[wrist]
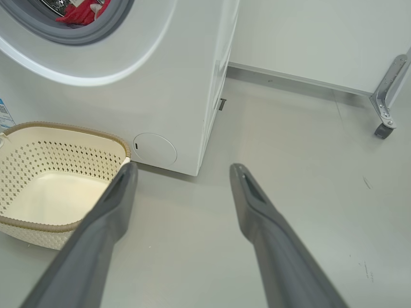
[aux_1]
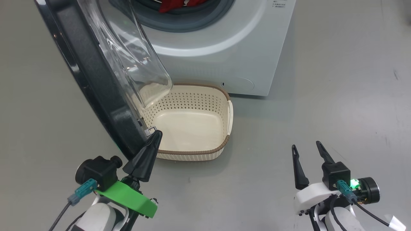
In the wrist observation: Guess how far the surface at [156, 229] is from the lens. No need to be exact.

479 millimeters

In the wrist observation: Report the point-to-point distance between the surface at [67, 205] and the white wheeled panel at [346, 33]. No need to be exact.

963 millimeters

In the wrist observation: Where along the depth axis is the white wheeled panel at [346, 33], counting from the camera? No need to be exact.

800 millimeters

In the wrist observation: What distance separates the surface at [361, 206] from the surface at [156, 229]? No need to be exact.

494 millimeters

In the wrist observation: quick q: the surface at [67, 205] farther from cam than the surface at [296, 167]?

no

